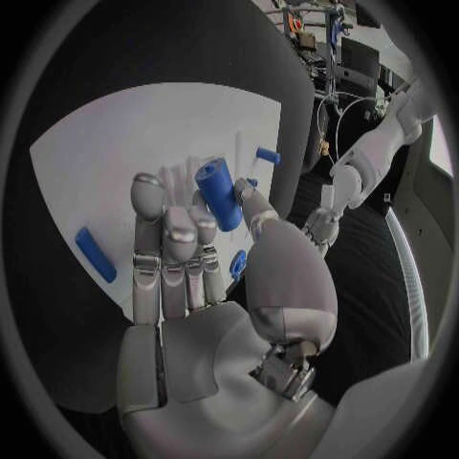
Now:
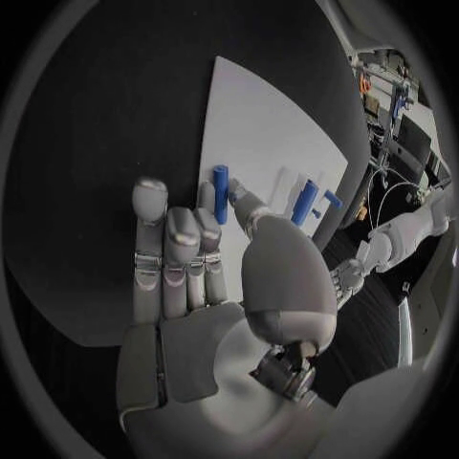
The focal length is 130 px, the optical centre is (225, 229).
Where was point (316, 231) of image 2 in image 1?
[271, 195]
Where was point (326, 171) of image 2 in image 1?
[247, 128]
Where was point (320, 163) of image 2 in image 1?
[230, 123]
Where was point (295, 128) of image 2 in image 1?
[156, 111]
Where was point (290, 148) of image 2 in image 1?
[160, 140]
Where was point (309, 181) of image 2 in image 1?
[211, 158]
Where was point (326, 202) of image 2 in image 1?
[267, 160]
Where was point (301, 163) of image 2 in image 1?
[193, 143]
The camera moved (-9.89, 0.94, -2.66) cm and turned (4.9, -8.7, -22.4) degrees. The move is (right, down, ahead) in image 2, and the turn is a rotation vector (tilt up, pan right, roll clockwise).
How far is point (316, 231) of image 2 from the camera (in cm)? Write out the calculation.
In image 1: (271, 195)
Lens distortion: too large to triangulate
Estimated depth ≈ 37.8 cm
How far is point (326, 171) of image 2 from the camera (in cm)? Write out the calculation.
In image 1: (247, 128)
Lens distortion: too large to triangulate
Estimated depth ≈ 20.1 cm
